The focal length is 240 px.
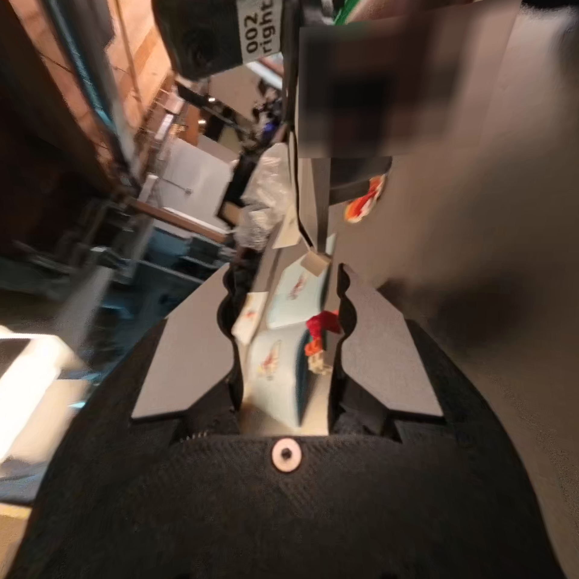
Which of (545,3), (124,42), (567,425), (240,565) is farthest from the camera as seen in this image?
(124,42)

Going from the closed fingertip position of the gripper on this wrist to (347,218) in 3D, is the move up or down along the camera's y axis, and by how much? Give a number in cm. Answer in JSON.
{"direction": "up", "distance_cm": 7.5}

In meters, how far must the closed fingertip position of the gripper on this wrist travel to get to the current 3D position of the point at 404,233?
0.122

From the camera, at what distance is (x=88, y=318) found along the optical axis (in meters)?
4.217

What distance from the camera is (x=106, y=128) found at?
327.6cm

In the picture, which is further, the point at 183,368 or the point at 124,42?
the point at 124,42

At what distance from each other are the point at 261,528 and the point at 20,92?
414.5 centimetres

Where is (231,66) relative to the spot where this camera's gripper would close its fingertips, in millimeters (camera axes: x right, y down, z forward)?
(-43, -151, 29)

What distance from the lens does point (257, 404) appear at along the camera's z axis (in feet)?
1.279

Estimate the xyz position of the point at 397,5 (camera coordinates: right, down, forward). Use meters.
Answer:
(0.060, -0.156, 0.134)

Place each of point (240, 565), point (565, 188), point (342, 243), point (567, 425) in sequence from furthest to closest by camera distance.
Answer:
point (342, 243) → point (565, 188) → point (567, 425) → point (240, 565)

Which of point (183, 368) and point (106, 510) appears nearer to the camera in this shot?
point (106, 510)

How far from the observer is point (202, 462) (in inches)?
1.93

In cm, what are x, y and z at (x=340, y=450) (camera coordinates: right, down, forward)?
(1.1, 3.4, 5.1)

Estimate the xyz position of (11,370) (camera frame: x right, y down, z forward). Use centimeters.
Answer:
(-44.6, 13.0, 39.0)

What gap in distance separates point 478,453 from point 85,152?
474.1 cm

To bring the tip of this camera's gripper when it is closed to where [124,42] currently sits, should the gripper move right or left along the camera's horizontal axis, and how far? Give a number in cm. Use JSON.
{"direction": "left", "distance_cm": 231.4}

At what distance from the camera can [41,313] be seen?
13.018 ft

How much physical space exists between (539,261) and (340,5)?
0.232 m

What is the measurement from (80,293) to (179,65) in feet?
17.721

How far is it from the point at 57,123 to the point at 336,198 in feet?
13.646

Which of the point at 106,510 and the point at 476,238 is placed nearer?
the point at 106,510

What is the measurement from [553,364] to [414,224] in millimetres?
134

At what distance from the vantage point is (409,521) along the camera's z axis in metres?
0.042

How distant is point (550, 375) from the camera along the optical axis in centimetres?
10.2

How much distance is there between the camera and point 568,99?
0.132 meters

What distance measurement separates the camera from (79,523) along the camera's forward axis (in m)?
0.044
